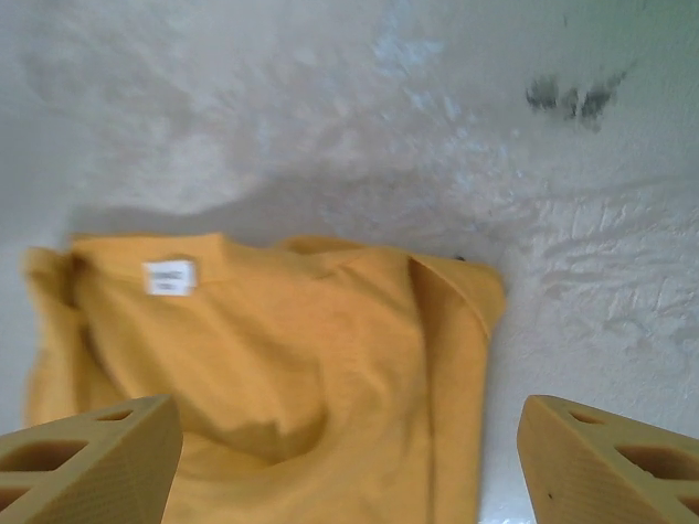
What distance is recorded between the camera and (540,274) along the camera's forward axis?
16.7cm

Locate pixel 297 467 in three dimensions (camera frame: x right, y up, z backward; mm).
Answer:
(-20, -80, -168)

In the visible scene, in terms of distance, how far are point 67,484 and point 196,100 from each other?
8.62 inches

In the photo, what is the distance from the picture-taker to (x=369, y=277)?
157mm

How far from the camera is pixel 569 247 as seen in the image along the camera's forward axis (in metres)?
0.163

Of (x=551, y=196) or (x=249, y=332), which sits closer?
(x=551, y=196)

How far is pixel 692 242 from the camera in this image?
14.7 centimetres

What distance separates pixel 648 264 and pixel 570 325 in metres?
0.034

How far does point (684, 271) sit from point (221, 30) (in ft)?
0.778

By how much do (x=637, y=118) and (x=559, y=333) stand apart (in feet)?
0.269

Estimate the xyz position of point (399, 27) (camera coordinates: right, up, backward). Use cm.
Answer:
(2.2, 10.3, -18.8)

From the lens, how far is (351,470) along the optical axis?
16.4 centimetres

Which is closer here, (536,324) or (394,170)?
(536,324)

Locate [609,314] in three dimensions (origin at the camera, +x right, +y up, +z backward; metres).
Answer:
(0.094, -0.019, -0.158)

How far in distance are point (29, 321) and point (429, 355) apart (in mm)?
292

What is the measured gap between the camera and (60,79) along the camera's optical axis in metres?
0.287

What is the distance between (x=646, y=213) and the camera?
0.152m

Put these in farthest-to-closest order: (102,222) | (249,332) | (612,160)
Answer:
1. (102,222)
2. (249,332)
3. (612,160)

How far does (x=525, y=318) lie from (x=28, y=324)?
1.076ft

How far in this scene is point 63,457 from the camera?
0.236ft

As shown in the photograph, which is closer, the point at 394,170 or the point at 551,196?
the point at 551,196

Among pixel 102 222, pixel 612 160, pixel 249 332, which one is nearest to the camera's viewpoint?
pixel 612 160

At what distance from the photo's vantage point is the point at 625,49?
0.505 ft
